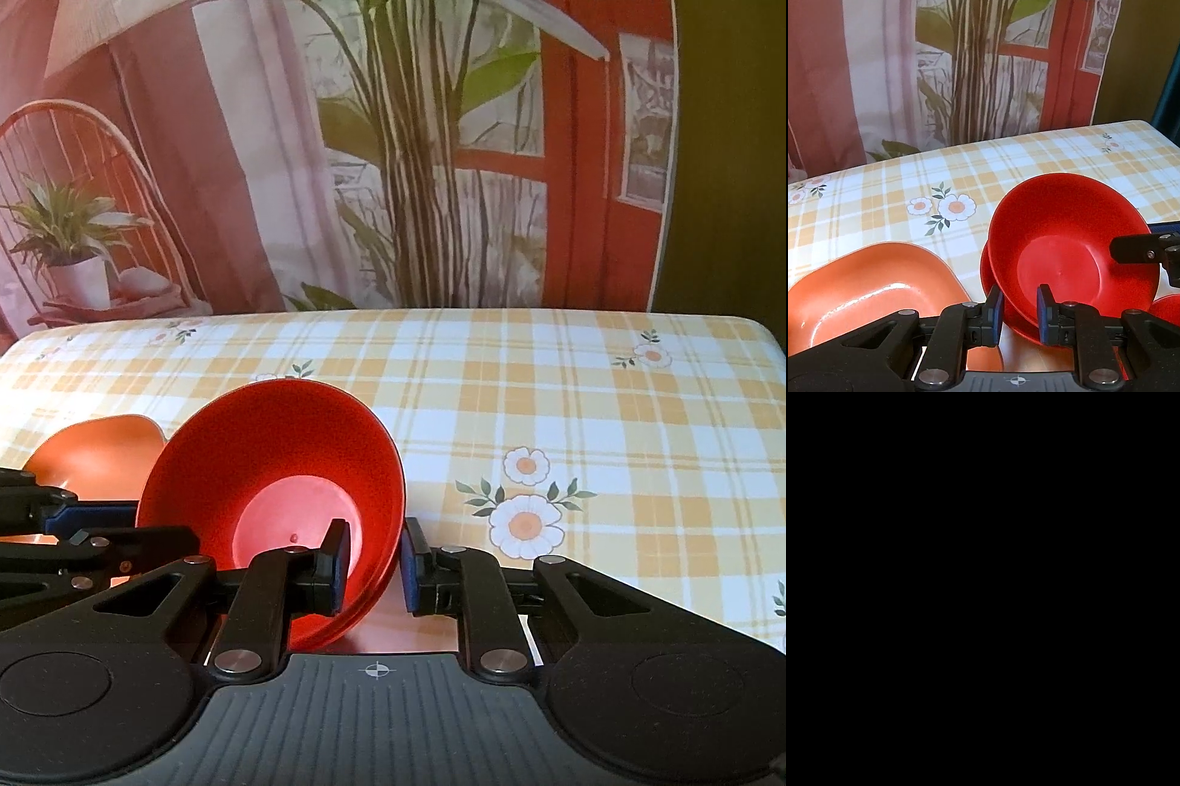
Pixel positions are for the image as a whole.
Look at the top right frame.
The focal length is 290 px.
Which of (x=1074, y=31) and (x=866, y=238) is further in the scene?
(x=1074, y=31)

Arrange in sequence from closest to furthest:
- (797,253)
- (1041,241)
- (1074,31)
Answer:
(1041,241) < (797,253) < (1074,31)

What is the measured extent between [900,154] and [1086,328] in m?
0.433

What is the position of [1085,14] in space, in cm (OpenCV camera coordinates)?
(14.3, -28.3, 35.7)

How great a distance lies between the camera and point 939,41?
0.353m

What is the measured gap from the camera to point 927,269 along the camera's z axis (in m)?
0.201

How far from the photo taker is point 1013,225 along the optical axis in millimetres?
198

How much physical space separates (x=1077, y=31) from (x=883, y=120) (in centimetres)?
32.6

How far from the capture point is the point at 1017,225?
20.2 centimetres

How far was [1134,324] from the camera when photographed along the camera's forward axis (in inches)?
2.98

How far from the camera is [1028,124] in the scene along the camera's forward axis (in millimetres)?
469

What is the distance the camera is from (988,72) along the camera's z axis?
0.402 m

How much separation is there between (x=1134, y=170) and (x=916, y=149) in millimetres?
339

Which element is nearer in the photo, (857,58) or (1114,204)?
(1114,204)

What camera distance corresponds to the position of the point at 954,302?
185 mm

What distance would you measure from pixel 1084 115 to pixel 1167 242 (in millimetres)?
399

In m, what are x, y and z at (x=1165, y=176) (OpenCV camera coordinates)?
(0.259, -0.033, 0.357)
